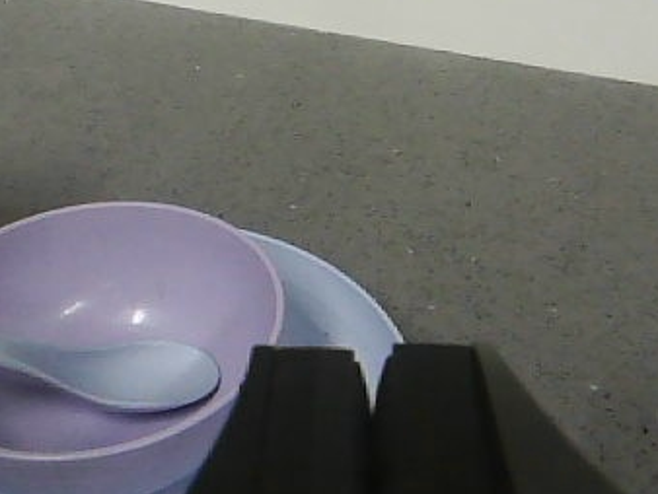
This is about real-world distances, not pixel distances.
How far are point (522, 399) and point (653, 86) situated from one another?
1.876 ft

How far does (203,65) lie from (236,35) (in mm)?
51

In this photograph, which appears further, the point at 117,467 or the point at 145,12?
the point at 145,12

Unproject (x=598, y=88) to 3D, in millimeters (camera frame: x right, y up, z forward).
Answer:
(177, 104, 621)

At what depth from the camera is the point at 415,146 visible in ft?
1.825

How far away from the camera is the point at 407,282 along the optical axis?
46.0 cm

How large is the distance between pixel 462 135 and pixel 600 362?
0.193 meters

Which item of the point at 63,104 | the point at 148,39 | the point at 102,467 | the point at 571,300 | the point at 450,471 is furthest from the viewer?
the point at 148,39

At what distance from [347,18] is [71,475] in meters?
0.442

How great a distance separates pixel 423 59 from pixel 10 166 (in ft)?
0.904

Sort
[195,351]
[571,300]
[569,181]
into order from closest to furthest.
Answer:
[195,351]
[571,300]
[569,181]

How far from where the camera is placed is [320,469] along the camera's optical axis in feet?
0.297

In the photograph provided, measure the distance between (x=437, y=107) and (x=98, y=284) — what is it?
0.267m

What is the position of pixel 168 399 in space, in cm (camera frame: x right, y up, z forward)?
(-6.1, -5.8, 37.9)

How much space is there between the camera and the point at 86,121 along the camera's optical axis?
57.1cm

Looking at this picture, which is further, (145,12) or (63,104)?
(145,12)

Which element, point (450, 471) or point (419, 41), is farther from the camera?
point (419, 41)

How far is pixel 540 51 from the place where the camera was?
0.639 m

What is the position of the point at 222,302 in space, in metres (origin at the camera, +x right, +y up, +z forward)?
(-0.042, -0.022, 0.398)

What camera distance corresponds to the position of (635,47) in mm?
618

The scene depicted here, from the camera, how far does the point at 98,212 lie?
40.0cm

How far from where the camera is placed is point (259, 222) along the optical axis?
1.625 feet

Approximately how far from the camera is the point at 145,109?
0.583 meters
